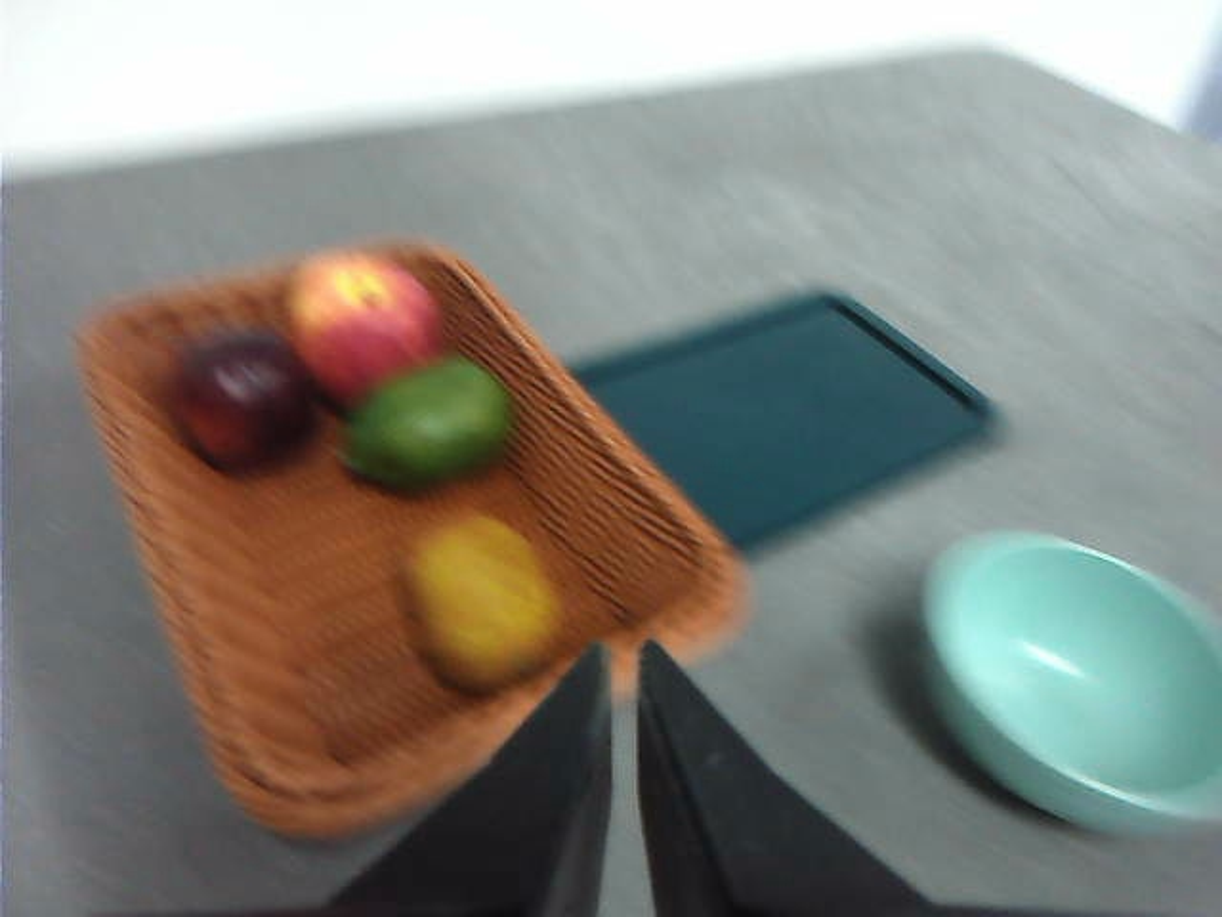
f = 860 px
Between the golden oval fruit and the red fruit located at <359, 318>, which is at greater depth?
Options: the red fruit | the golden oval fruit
the red fruit

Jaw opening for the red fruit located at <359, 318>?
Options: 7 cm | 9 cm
7 cm

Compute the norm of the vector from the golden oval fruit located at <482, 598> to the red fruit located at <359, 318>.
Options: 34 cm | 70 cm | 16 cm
16 cm

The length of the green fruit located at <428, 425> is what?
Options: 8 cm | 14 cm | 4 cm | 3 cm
8 cm

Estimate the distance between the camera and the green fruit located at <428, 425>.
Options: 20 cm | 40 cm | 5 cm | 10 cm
40 cm

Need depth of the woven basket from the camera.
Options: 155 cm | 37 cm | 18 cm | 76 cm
37 cm

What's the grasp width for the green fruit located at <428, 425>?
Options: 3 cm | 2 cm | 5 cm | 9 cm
5 cm

